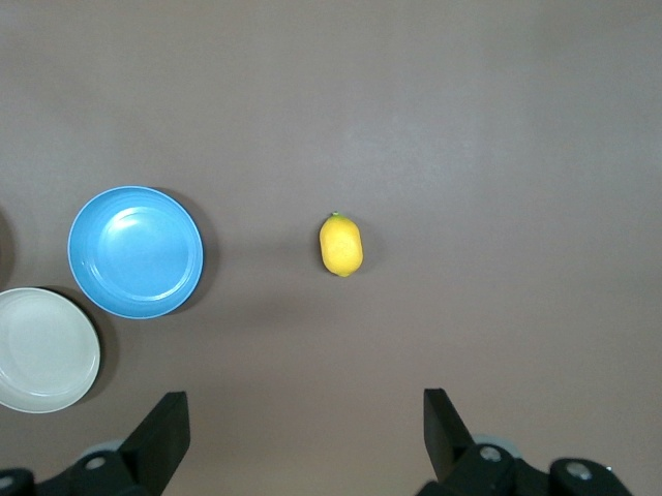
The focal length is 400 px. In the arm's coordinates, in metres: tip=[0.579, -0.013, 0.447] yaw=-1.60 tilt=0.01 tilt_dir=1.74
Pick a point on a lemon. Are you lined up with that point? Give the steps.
Lemon: at (341, 247)
Where the gripper would land: (325, 258)
Offset right in the picture ≈ 0.023 m
Offset up in the picture ≈ 0.016 m
Picture right, in the arm's axes = (cos(yaw), sin(yaw)) = (cos(-1.60), sin(-1.60)) = (-0.029, -1.000)
Picture up, in the arm's axes = (-sin(yaw), cos(yaw)) = (1.000, -0.029)
Move = offset right * picture right + offset up * picture up = 0.023 * (-0.029, -1.000) + 0.016 * (1.000, -0.029) = (0.015, -0.023) m
Target = tip + move = (0.579, -0.013) + (0.015, -0.023) = (0.594, -0.036) m
Length of the move = sqrt(0.015^2 + (-0.023)^2) = 0.027 m
Lined up (within 0.02 m)? 0.027 >= 0.02, so no
